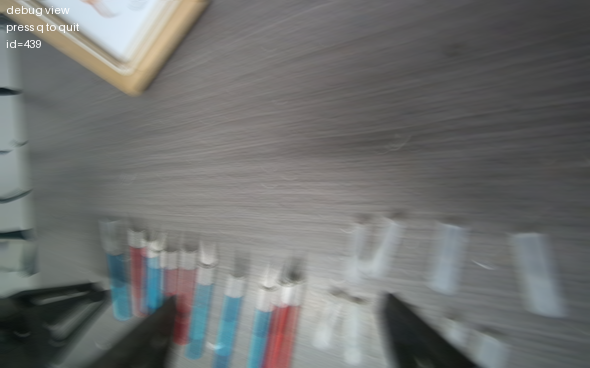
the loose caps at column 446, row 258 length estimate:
4.1cm
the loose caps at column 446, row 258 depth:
13.3cm
